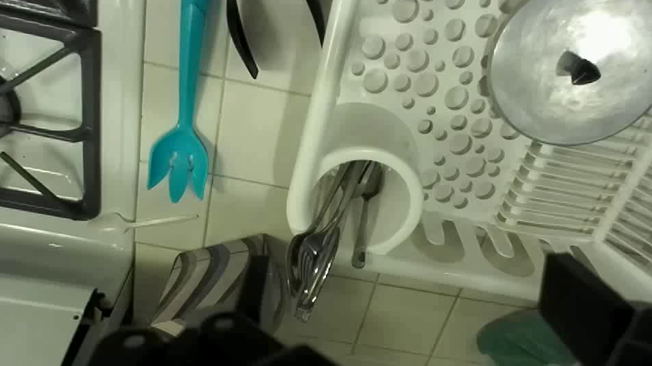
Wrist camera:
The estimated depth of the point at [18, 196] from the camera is 589 mm.
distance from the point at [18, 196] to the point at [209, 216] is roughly 226 mm
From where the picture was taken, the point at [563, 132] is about 497 mm away.
